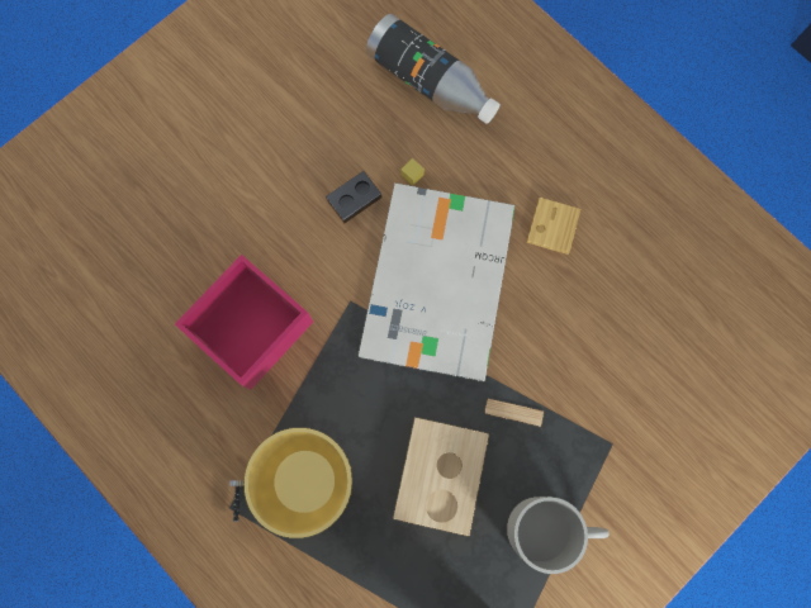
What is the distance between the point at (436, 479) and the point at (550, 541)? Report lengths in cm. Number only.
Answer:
16
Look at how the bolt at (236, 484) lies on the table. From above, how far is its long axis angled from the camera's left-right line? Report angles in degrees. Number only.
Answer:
90
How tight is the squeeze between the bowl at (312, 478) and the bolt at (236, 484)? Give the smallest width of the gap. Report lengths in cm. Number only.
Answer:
2
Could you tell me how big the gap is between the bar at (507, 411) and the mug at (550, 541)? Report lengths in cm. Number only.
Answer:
9
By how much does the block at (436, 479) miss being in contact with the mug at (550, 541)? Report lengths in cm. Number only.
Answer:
4
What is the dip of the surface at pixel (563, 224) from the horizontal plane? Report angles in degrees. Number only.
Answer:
0
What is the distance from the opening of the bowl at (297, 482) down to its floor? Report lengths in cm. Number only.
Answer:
6
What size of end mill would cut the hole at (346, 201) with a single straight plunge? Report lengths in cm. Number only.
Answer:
2
